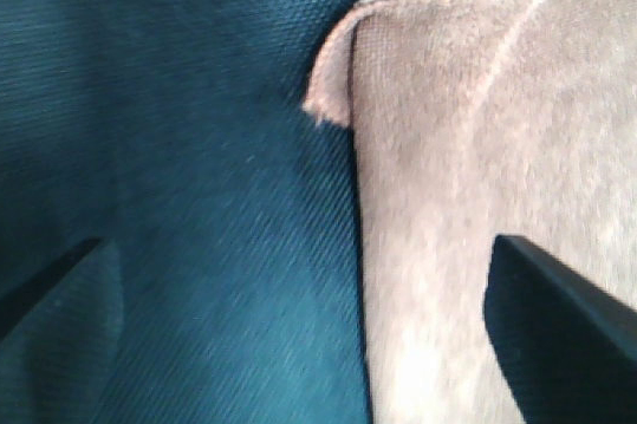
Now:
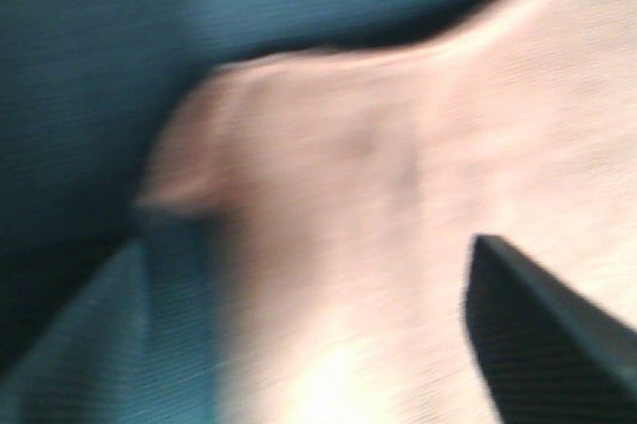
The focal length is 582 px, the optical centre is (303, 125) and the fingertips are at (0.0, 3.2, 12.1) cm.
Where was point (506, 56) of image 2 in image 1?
out of view
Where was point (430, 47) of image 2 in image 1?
out of view
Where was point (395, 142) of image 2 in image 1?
[483, 67]
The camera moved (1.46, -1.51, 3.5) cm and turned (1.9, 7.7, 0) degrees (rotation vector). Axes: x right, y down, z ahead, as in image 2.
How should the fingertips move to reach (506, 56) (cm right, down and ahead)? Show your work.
Match in image 1: out of view, so can't triangulate
Depth ≈ 15.2 cm
Right of the camera = (x - centre x) × depth / focal length = (506 - 303) × 15.2 / 582 = 5.3 cm
Down from the camera = (y - centre y) × depth / focal length = (56 - 125) × 15.2 / 582 = -1.8 cm
Offset = (right, down, depth) - fingertips = (5.3, -1.8, 15.2) - (0.0, 3.2, 12.1) = (5.3, -5.0, 3.1) cm
Between the fingers? no
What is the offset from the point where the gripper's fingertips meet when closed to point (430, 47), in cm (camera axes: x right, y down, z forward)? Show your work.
Match in image 1: out of view, so can't triangulate
Depth ≈ 14.1 cm
Right of the camera = (x - centre x) × depth / focal length = (430 - 303) × 14.1 / 582 = 3.1 cm
Down from the camera = (y - centre y) × depth / focal length = (47 - 125) × 14.1 / 582 = -1.9 cm
Offset = (right, down, depth) - fingertips = (3.1, -1.9, 14.1) - (0.0, 3.2, 12.1) = (3.1, -5.1, 2.0) cm
Between the fingers? no
